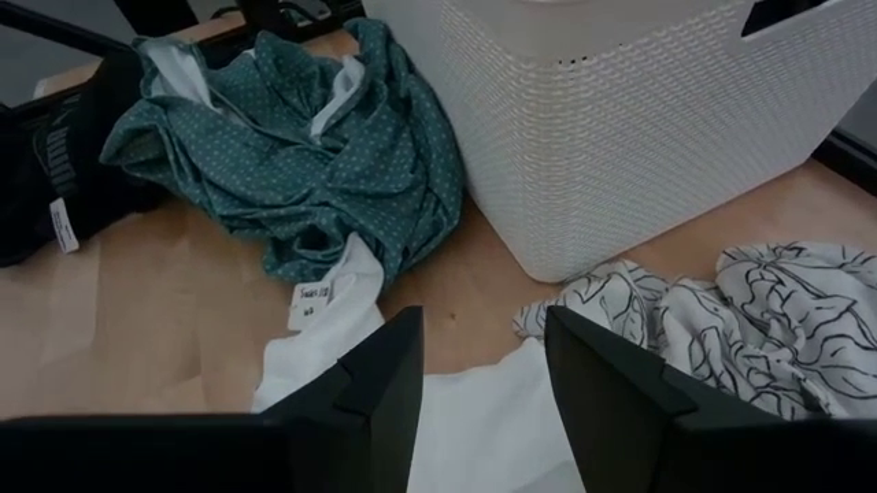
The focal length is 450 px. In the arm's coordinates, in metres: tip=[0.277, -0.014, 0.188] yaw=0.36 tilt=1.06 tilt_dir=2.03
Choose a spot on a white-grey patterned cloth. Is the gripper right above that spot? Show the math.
White-grey patterned cloth: pixel (765, 333)
Where the gripper would land: (516, 479)
Gap right in the image ≈ 0.139 m
Gap up in the image ≈ 0.060 m
Image right, in the arm's axes = (cos(yaw), sin(yaw)) = (cos(0.36), sin(0.36)) = (0.936, 0.352)
Image up, in the arm's axes = (-sin(yaw), cos(yaw)) = (-0.352, 0.936)
Move = gap right * image right + gap up * image up = 0.139 * (0.936, 0.352) + 0.060 * (-0.352, 0.936) = (0.109, 0.105) m
Target = tip + move = (0.277, -0.014) + (0.109, 0.105) = (0.386, 0.091) m
Length of the move = sqrt(0.109^2 + 0.105^2) = 0.151 m
Lined up (within 0.02 m)? 0.151 >= 0.02, so no
